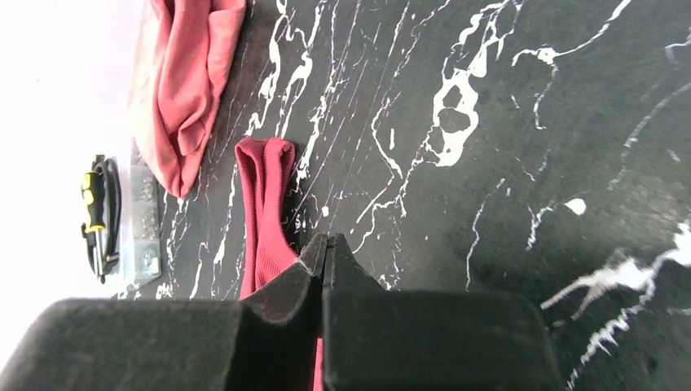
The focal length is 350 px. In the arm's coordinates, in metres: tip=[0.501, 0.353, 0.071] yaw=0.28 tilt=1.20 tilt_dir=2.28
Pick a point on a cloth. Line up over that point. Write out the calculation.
Cloth: at (191, 28)
Where the gripper would land: (396, 241)
Gap right in the picture ≈ -0.179 m
Gap up in the picture ≈ 0.187 m
Picture right, in the arm's axes = (cos(yaw), sin(yaw)) = (cos(0.28), sin(0.28)) = (0.961, 0.276)
Picture up, in the arm's axes = (-sin(yaw), cos(yaw)) = (-0.276, 0.961)
Move = gap right · picture right + gap up · picture up = -0.179 · (0.961, 0.276) + 0.187 · (-0.276, 0.961) = (-0.224, 0.130) m
Goal = tip + move = (0.501, 0.353) + (-0.224, 0.130) = (0.277, 0.483) m
Distance to move = √((-0.224)² + 0.130²) = 0.259 m
Lined up before the move (within 0.02 m)? 0.259 ≥ 0.02, so no
